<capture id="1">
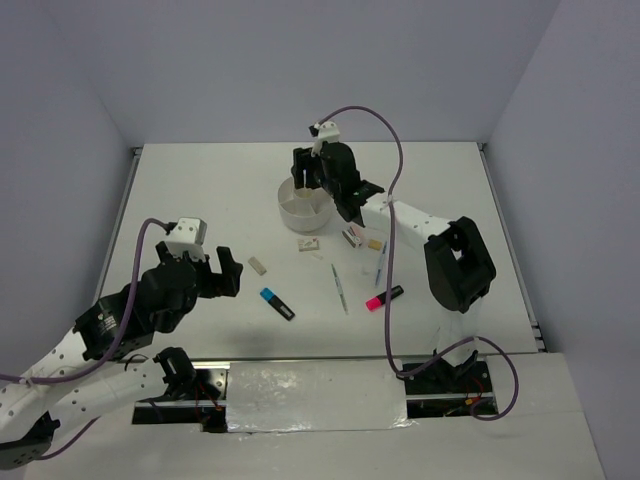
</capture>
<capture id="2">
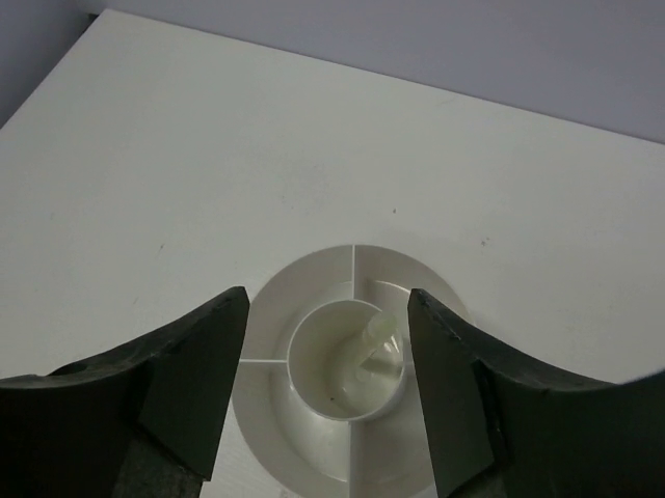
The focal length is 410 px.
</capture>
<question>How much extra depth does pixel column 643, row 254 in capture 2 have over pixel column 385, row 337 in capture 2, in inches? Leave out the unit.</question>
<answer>4.0</answer>
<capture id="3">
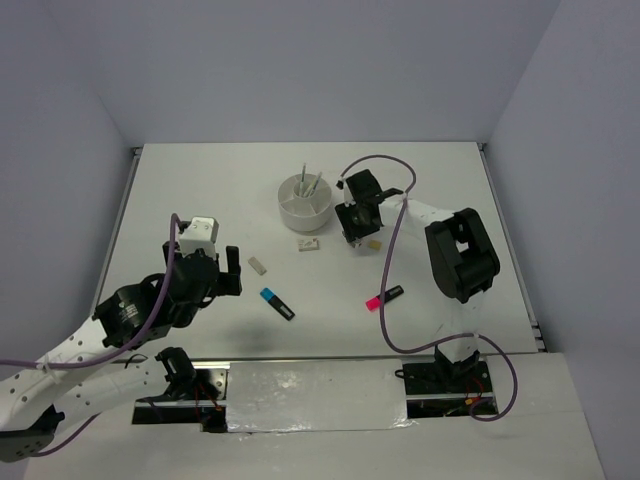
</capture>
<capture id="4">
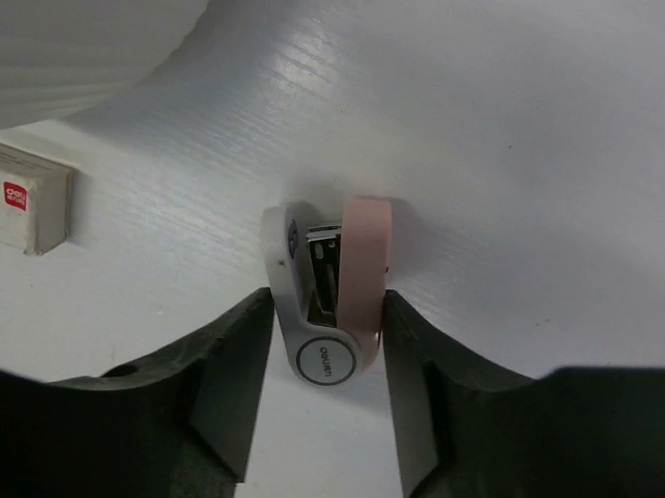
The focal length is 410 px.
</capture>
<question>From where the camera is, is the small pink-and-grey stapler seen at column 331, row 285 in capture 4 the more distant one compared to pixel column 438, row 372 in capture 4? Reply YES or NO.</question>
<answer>YES</answer>
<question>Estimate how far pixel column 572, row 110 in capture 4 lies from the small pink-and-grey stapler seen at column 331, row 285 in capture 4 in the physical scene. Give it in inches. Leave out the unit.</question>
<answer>3.8</answer>
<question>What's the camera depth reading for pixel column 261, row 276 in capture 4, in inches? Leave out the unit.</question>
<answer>6.3</answer>
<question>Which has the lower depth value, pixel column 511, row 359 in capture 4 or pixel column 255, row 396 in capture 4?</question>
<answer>pixel column 255, row 396 in capture 4</answer>
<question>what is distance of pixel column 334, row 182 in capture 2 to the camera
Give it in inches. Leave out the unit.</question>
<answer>15.3</answer>
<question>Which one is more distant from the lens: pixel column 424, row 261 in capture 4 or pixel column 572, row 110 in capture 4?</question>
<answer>pixel column 424, row 261 in capture 4</answer>
